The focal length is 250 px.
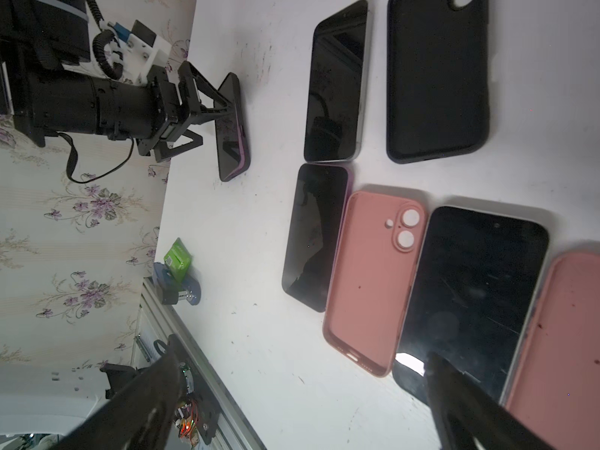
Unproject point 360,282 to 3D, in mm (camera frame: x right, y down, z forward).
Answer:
(59, 52, 246)

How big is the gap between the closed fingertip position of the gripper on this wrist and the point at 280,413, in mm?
275

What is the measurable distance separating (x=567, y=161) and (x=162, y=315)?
670mm

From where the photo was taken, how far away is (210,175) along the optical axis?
0.45 meters

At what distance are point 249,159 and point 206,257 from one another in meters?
0.19

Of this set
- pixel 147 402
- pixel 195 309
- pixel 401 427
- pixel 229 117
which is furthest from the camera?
pixel 195 309

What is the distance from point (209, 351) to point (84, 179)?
0.43m

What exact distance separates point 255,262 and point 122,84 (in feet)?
0.84

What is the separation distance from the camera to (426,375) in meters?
0.10

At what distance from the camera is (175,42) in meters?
0.56

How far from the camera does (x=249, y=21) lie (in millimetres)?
389

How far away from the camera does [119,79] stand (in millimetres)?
302

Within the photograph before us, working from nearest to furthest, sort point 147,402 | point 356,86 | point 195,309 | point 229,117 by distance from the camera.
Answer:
point 147,402 < point 356,86 < point 229,117 < point 195,309

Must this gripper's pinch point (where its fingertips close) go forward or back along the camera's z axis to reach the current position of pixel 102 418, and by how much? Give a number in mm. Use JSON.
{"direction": "back", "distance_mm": 32}

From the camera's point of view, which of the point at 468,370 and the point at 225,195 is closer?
the point at 468,370

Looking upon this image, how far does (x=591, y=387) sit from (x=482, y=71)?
0.654ft

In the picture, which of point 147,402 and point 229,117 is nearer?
point 147,402

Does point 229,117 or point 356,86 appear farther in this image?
point 229,117

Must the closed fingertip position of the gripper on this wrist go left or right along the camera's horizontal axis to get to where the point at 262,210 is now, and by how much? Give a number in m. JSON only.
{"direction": "left", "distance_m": 0.052}

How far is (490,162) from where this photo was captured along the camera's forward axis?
0.605 ft

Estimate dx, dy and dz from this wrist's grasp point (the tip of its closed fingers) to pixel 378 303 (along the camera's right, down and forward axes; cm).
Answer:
(7.2, 1.7, 13.8)

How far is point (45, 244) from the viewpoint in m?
0.51

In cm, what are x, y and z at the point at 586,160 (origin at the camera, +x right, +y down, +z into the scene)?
(17.2, -3.6, 15.4)

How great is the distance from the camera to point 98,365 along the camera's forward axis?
25.70 inches

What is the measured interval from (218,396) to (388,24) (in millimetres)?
509

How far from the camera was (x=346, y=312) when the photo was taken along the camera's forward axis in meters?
0.26

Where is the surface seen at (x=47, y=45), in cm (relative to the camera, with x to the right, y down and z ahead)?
(-23.6, -15.5, 23.0)
